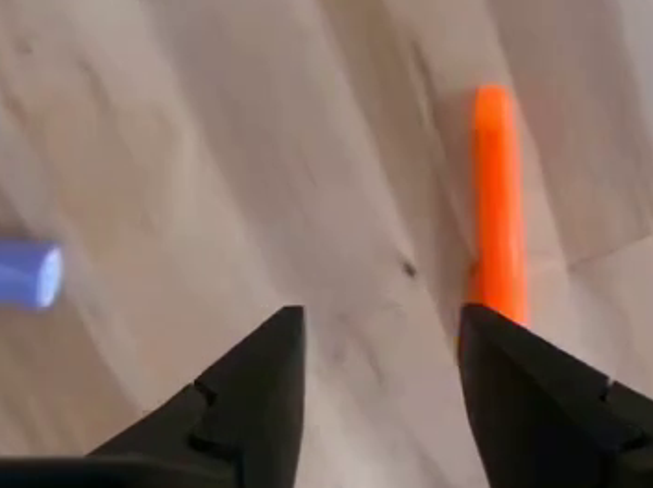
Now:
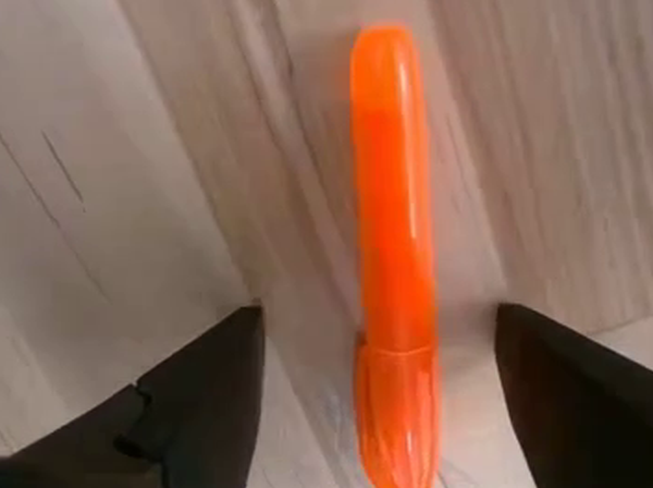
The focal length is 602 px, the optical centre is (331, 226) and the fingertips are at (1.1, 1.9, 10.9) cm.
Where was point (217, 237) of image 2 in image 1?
[394, 213]
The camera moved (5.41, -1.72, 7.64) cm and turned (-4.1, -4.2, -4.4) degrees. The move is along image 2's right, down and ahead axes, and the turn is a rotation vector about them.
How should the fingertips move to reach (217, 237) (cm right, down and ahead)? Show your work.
In image 1: (394, 213)
Lens distortion: small
With the camera's turn undone = (394, 213) rotated by (4.1, 4.2, 4.4) degrees = (442, 176)
Parallax in x = 442 - 217 = 225 px
Pixels from centre = 442 - 331 = 111 px
Depth = (focal length * move right - pixels from centre * move ahead) / parallax = (602 * 5.41 - 111 * 7.64) / 225 = (3256.82 - 848.04) / 225 = 2408.78 / 225 = 10.7 cm
Right of the camera = (x - centre x) * depth / focal length = (217 - 331) * 10.7 / 602 = -2.0 cm
Down from the camera = (y - centre y) * depth / focal length = (237 - 226) * 10.7 / 602 = 0.2 cm
From the fingertips = (right, down, depth) - fingertips = (-2.0, 0.2, 10.7) - (1.1, 1.9, 10.9) = (-3.1, -1.7, -0.2) cm
Is that point where the fingertips would close? maybe
